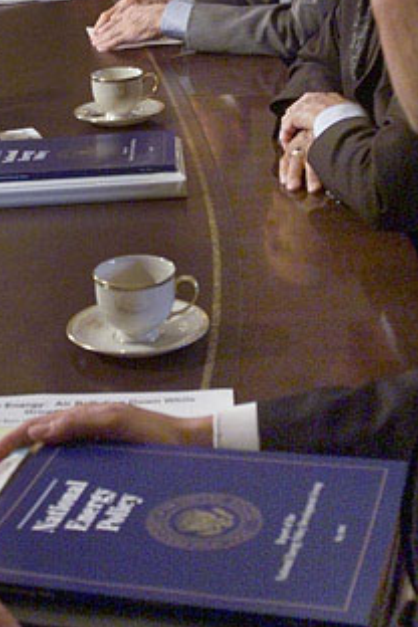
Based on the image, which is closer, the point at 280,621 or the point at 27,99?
the point at 280,621

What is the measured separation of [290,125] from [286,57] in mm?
662

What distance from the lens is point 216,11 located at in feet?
8.88

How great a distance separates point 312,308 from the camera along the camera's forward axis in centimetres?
149

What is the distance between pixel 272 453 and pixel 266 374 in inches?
10.5

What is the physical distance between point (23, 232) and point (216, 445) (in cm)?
67

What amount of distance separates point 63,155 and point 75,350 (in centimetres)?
55

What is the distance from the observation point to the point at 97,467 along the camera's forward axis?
1.08m

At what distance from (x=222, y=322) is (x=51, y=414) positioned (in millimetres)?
352

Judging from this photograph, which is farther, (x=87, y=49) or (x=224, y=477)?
(x=87, y=49)

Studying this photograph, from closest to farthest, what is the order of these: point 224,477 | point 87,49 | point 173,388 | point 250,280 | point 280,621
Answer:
point 280,621 < point 224,477 < point 173,388 < point 250,280 < point 87,49

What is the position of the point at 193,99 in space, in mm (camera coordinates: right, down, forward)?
(-27, -387, 2351)

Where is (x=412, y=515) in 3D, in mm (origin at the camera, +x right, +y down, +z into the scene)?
(138, 137, 902)

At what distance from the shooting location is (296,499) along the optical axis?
1.01 meters

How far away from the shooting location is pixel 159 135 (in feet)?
6.47

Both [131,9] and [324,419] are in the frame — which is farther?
[131,9]

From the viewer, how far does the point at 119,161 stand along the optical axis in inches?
73.5

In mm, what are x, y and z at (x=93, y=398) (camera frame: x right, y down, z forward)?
(-115, 84, 1303)

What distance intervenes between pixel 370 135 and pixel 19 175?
52 centimetres

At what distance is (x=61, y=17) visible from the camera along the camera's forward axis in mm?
3047

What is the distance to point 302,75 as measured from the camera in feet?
7.38

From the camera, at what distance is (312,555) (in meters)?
0.94

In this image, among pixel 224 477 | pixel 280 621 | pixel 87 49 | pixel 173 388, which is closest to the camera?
pixel 280 621
